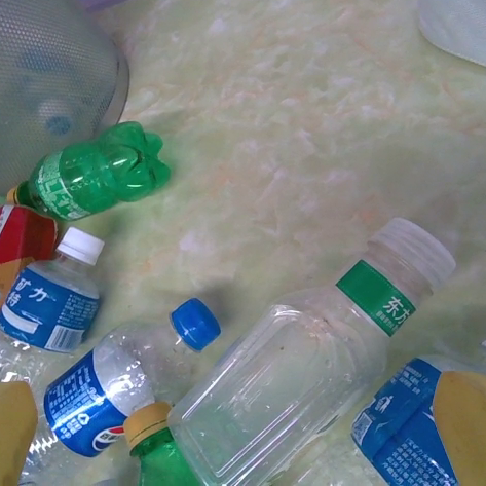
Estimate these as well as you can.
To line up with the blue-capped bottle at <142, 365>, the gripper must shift left.
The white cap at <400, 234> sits 13.8 centimetres from the gripper's fingertips.
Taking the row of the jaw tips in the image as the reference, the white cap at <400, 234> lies above it.
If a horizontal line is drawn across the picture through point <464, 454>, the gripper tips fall above it.
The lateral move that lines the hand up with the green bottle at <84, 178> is 11.1 centimetres left.
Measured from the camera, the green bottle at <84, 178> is 30.8 centimetres away.
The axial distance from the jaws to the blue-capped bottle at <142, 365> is 11.3 centimetres.
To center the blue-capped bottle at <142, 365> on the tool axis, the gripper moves 5.1 centimetres left and 9.2 centimetres down.
